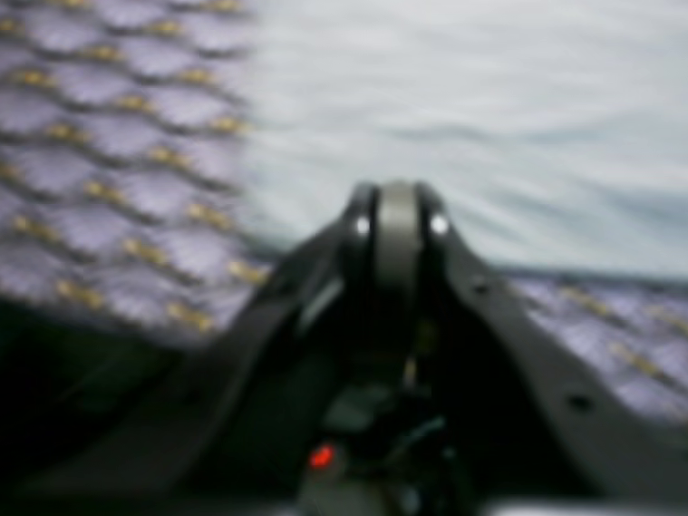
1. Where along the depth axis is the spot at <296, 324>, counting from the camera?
About 3.2 in
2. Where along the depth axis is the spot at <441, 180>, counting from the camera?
About 8.2 in
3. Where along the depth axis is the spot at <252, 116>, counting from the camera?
About 8.3 in
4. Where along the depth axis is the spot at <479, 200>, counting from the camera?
About 8.2 in
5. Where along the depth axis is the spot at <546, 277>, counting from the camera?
About 8.3 in
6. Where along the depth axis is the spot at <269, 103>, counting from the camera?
About 8.4 in
